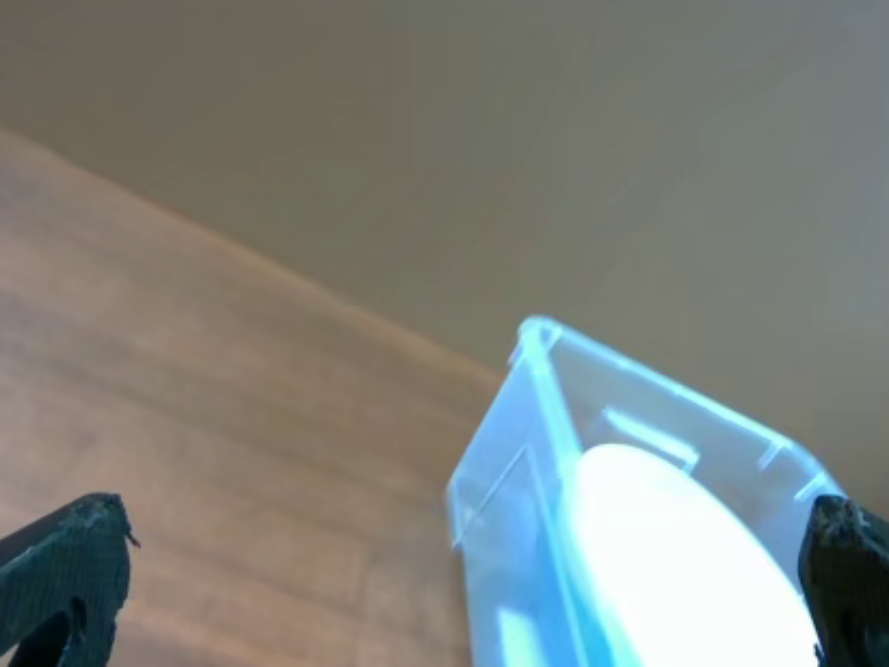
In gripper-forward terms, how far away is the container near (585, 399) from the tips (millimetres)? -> 339
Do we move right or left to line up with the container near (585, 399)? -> right
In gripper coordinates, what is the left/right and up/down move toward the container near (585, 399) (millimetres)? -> 82 right, then 221 down
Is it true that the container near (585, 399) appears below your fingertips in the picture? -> no
